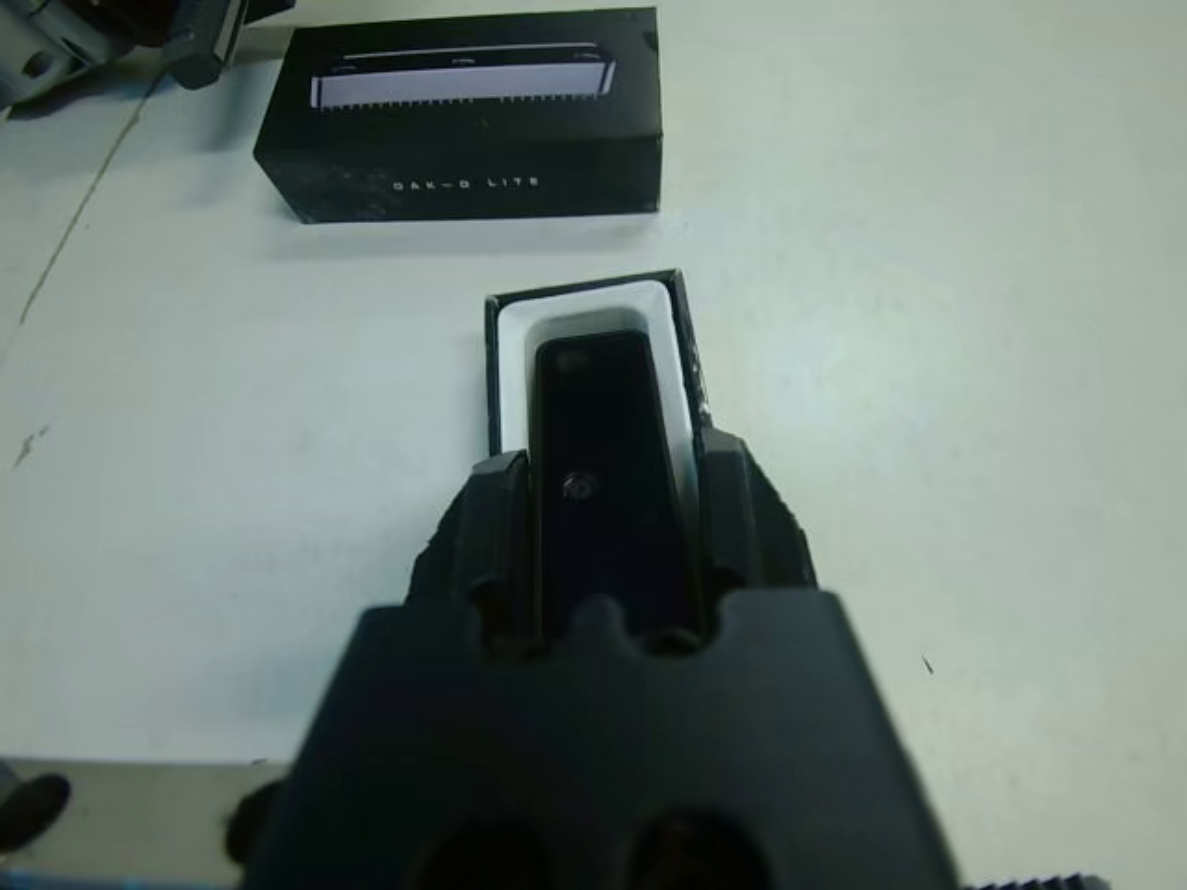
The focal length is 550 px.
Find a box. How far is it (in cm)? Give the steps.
Location: (492, 115)
Edge pixels: (265, 124), (659, 109)
Apparent span = √((659 - 265)² + (124 - 109)²) = 394 px
Physical span ≈ 10.4 cm
Distance from the camera = focal length × physical span / apparent span = 550 × 10.4 / 394 = 14.5 cm
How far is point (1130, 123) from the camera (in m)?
0.18
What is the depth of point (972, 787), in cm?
11.3
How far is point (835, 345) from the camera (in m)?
0.15
